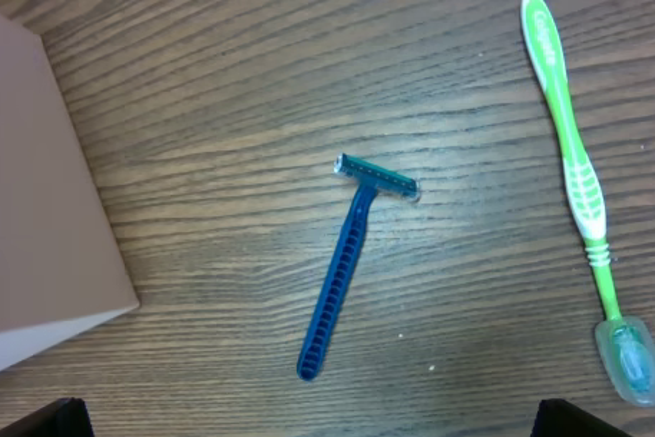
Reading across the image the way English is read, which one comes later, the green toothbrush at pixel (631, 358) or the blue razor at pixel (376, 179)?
the green toothbrush
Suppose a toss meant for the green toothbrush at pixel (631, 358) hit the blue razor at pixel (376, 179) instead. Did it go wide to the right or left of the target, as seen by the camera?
left
